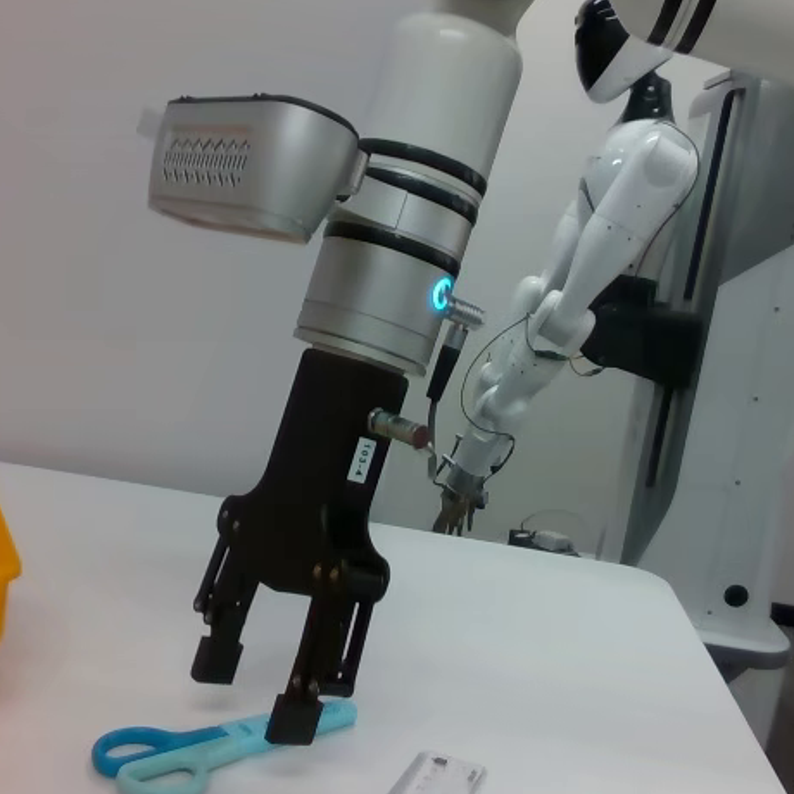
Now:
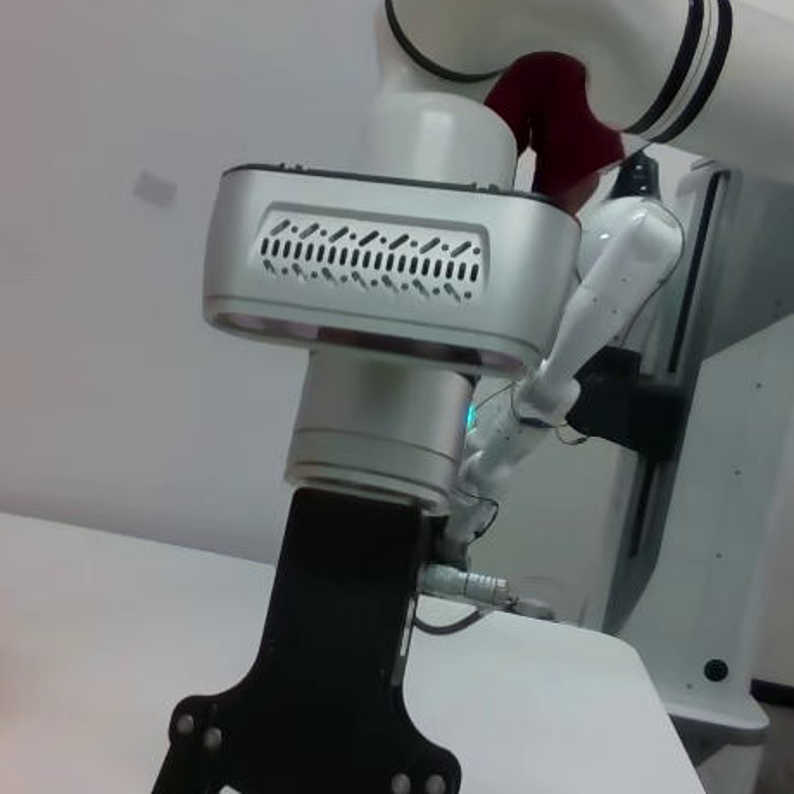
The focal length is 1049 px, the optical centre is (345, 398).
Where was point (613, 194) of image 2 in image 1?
[625, 117]
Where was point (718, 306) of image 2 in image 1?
[735, 230]
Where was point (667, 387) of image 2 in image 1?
[682, 314]
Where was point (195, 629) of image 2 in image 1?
hidden
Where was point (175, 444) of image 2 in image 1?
[192, 391]
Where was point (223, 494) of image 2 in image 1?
[244, 440]
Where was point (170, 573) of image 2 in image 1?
[194, 522]
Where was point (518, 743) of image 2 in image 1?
[557, 682]
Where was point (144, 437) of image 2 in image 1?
[161, 385]
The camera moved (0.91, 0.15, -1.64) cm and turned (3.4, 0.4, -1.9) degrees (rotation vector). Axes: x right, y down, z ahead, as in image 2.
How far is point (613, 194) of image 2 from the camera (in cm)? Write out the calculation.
Same point in image 1: (625, 117)
Lens distortion: small
Without the rotation = (625, 117) rotated by (-3.4, -0.4, 1.9) degrees = (621, 192)
Parallax in x = 621 - 613 = 8 px, too small to triangulate
Depth by eye ≈ 200.8 cm
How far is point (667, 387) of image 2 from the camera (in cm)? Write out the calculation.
Same point in image 1: (682, 314)
Lens distortion: small
Without the rotation = (682, 314) rotated by (-3.4, -0.4, 1.9) degrees = (675, 388)
Parallax in x = 675 - 667 = 8 px, too small to triangulate
Depth by eye ≈ 195.6 cm
